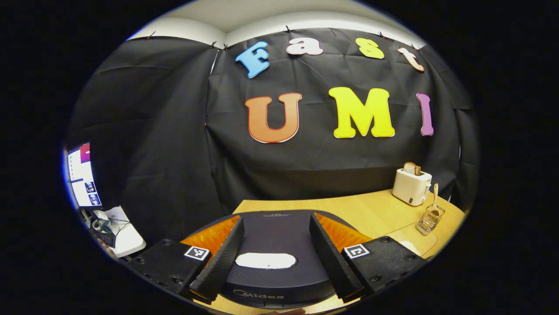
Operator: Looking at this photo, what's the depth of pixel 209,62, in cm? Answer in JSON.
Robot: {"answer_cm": 69.7}
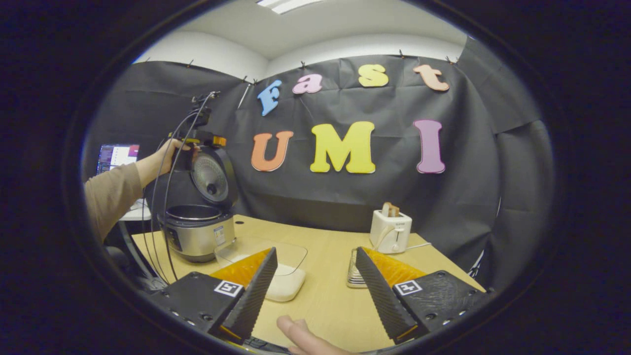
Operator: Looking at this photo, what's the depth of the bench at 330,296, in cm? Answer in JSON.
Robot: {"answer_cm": 30.6}
